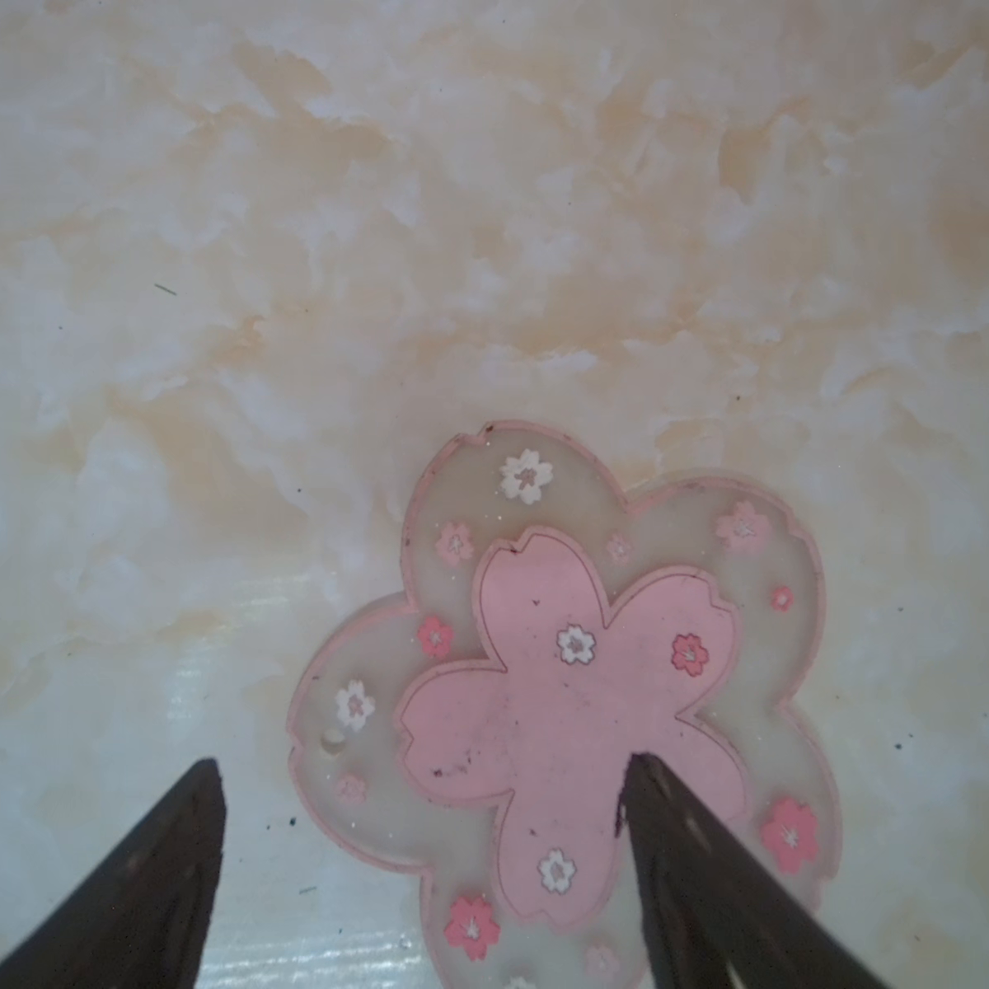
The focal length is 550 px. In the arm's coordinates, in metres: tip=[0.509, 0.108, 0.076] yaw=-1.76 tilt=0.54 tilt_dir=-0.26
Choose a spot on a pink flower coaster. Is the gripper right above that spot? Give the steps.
Pink flower coaster: at (600, 626)
Spot straight below the gripper: (411, 696)
Offset right in the image ≈ 0.053 m
Offset up in the image ≈ 0.018 m
Image right, in the arm's axes = (cos(yaw), sin(yaw)) = (cos(-1.76), sin(-1.76)) = (-0.188, -0.982)
Image up, in the arm's axes = (-sin(yaw), cos(yaw)) = (0.982, -0.188)
Move = offset right * image right + offset up * image up = 0.053 * (-0.188, -0.982) + 0.018 * (0.982, -0.188) = (0.008, -0.055) m
Target = tip + move = (0.509, 0.108) + (0.008, -0.055) = (0.517, 0.053) m
Distance to move = sqrt(0.008^2 + (-0.055)^2) = 0.056 m
Lined up (within 0.02 m)? 0.056 >= 0.02, so no
